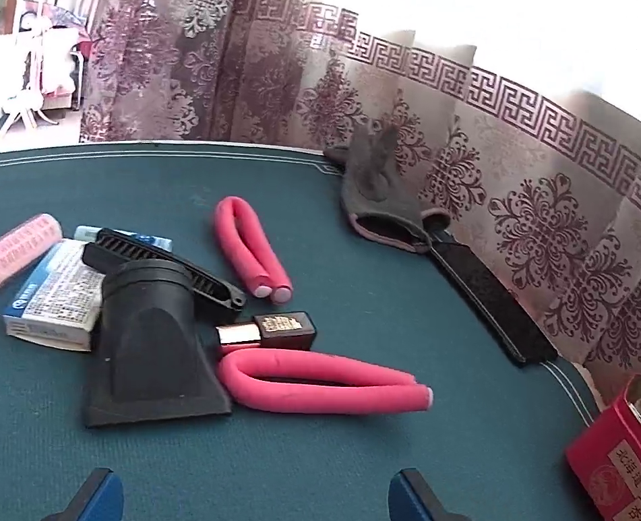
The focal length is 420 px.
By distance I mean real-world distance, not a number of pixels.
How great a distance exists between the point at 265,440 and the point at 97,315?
0.110 metres

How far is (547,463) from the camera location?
237 millimetres

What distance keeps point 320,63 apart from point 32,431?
0.565m

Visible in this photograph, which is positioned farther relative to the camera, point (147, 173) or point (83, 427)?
point (147, 173)

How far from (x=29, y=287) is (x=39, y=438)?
94 millimetres

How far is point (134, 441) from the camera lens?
16.2 cm

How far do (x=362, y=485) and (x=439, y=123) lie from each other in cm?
47.4

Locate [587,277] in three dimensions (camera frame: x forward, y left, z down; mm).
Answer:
(342, -257, -1)

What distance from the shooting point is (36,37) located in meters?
2.580

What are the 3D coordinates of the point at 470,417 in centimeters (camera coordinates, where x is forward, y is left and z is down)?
(25.0, -10.3, 9.8)

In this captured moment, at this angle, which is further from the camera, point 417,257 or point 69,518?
point 417,257

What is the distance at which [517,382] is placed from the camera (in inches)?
11.86

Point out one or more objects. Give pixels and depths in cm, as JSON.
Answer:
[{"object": "pink hair roller", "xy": [13, 253], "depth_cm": 21.0}, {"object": "grey glove", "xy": [373, 183], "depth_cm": 45.0}, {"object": "small dark bottle", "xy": [276, 329], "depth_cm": 22.9}, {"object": "patterned curtain", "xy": [553, 170], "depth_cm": 41.4}, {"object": "black comb", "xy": [211, 289], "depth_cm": 24.7}, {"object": "white medicine box", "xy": [60, 300], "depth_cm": 19.3}]

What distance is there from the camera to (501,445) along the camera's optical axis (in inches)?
9.35

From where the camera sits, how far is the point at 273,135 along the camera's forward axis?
59.0 centimetres

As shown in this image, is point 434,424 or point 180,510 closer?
point 180,510

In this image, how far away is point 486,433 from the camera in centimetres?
24.2

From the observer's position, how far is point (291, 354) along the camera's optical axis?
0.222 meters
